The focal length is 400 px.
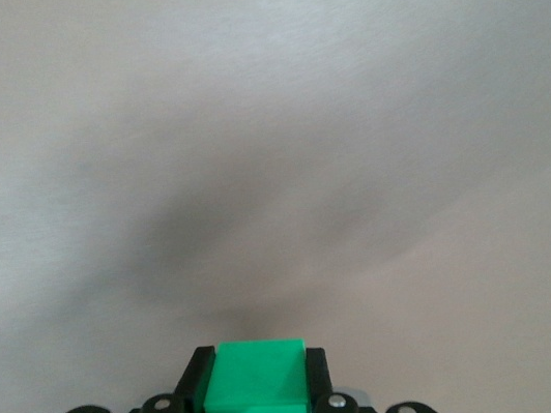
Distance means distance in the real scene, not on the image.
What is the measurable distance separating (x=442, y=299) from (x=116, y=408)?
0.222 meters

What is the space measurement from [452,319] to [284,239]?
0.405 ft

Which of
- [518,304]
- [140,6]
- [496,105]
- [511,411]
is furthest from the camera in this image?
[511,411]

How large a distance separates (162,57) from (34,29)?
0.058 metres

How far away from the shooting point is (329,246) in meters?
0.233

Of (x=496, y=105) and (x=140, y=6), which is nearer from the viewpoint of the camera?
(x=140, y=6)

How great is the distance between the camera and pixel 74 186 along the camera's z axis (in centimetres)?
21.4

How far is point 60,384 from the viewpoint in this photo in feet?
0.817

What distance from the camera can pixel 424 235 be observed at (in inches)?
9.20

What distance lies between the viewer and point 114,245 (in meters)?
0.225

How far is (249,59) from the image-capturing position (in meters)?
0.201

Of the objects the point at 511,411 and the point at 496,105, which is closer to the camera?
the point at 496,105

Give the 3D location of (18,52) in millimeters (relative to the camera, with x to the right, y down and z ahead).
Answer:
(-121, -73, 194)

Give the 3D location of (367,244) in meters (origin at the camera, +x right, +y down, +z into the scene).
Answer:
(0.054, 0.023, 0.234)

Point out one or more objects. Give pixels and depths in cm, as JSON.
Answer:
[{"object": "green cube", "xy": [254, 396], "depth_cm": 12.9}]

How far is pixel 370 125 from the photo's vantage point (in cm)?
21.4

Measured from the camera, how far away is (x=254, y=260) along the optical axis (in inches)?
9.14
